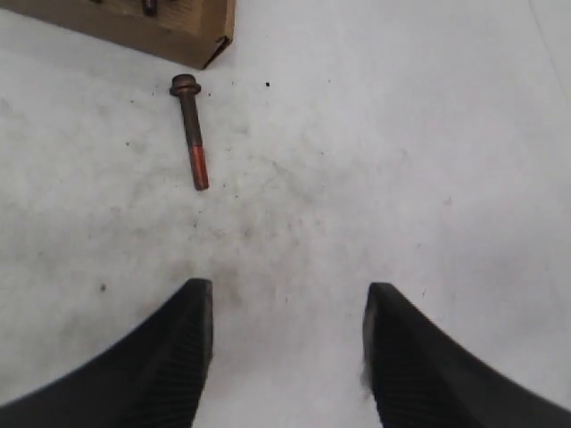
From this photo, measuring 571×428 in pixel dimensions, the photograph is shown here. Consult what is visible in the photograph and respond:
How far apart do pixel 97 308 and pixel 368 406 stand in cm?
19.0

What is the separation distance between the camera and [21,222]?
22.6 centimetres

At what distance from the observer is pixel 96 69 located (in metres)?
0.267

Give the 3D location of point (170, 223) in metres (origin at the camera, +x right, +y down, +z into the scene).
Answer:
(-0.070, 0.017, 0.265)

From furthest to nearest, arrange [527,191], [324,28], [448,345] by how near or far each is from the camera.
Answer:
1. [527,191]
2. [324,28]
3. [448,345]

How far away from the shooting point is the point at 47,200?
0.770 ft

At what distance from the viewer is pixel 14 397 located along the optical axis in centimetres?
20.6

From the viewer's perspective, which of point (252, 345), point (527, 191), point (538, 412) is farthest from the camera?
point (527, 191)

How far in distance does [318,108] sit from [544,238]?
11.53 inches

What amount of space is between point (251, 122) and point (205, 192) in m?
0.065

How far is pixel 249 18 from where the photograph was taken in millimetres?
339

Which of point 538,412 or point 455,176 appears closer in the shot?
point 538,412

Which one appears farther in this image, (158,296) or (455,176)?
(455,176)

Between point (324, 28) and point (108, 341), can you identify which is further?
point (324, 28)

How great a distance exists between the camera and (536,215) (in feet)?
1.536

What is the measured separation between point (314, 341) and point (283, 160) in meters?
0.127

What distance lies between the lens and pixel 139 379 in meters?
0.070

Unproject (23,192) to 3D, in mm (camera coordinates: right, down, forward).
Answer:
(-136, -1, 230)

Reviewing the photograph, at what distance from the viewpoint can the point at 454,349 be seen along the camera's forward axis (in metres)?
0.085

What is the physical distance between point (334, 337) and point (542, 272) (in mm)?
267

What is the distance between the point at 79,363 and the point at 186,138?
0.139 meters

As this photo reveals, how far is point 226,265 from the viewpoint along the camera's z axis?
0.277m

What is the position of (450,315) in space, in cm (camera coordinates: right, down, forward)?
(13.5, 9.9, 36.5)
